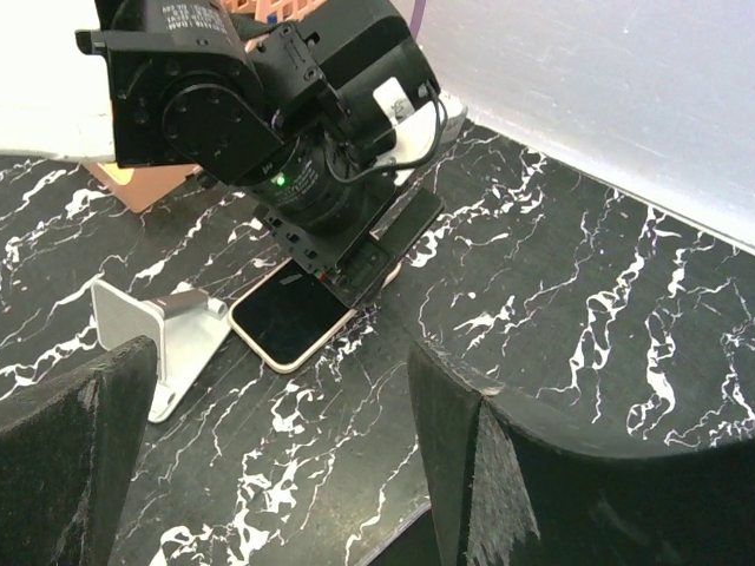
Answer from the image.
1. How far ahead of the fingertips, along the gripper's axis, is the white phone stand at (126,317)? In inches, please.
5.1 in or so.
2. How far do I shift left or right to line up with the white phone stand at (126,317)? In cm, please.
11.3 cm to the left, roughly.
